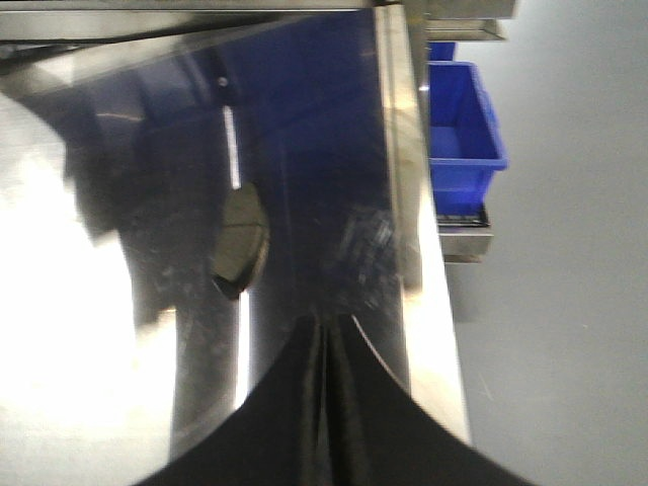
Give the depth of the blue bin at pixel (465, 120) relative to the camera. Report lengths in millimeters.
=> 1333
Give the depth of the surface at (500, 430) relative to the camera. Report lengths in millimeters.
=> 1083
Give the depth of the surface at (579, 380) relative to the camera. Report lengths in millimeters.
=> 1136
